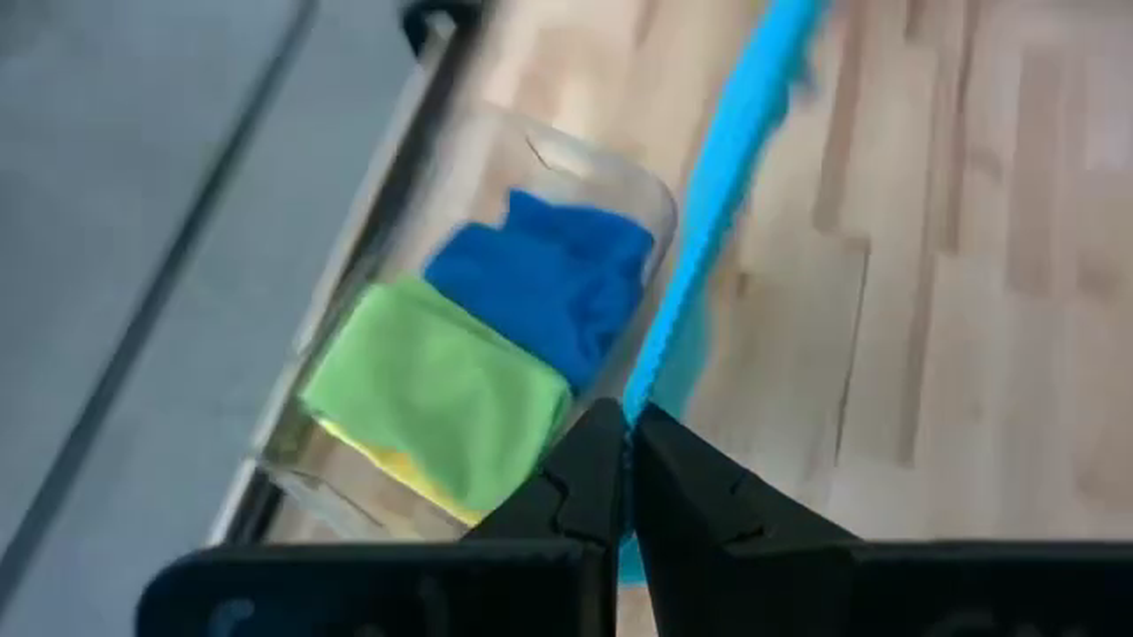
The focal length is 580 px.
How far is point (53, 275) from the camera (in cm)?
165.3
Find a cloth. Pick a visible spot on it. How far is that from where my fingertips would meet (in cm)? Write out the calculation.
Where the fingertips would meet: at (624, 424), depth ≈ 11.0 cm
Cloth: at (540, 275), depth ≈ 40.0 cm
Forward = object depth − fingertip depth = 40.0 − 11.0 = 29.0 cm
Right of the fingertips ≈ -3.1 cm
Down from the fingertips ≈ -5.3 cm
Straight-line distance = √(forward² + right² + down²) = √(29.0² + (-3.1)² + (-5.3)²) = 29.6 cm
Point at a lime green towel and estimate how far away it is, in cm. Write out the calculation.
Position in the image: (431, 390)
Edge pixels: (402, 450), (485, 325)
Apparent span = √((485 − 402)² + (450 − 325)²) = 150 px
True span ≈ 8.9 cm
Distance from the camera = focal length × true span / apparent span = 580 × 8.9 / 150 = 34.4 cm
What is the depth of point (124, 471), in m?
1.428
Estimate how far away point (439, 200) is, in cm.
47.1
